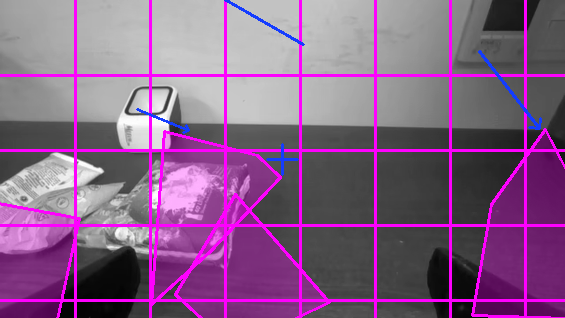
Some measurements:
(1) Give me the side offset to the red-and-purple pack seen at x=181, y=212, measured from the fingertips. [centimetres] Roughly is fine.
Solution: left by 10 centimeters
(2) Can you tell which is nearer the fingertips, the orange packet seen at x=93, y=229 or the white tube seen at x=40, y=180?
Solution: the orange packet
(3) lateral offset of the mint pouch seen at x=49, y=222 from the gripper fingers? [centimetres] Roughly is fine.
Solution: left by 24 centimeters
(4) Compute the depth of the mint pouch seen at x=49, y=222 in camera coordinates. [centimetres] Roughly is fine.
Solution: about 29 centimeters
